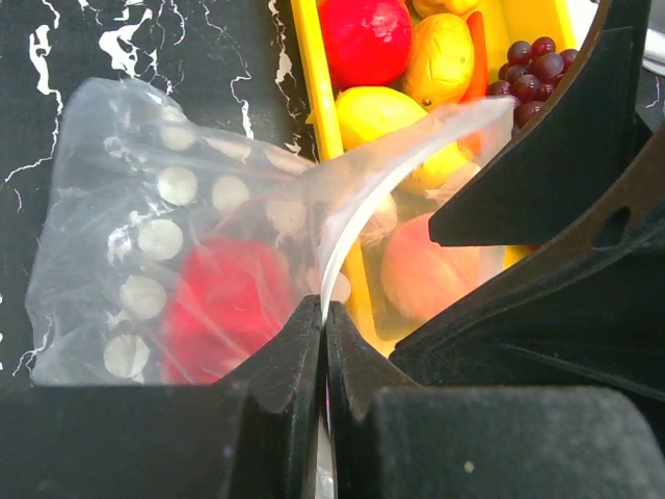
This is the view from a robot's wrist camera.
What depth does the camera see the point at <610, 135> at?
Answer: Approximately 0.160 m
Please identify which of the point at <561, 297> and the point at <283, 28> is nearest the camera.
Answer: The point at <561, 297>
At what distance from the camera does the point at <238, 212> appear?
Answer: Approximately 0.310 m
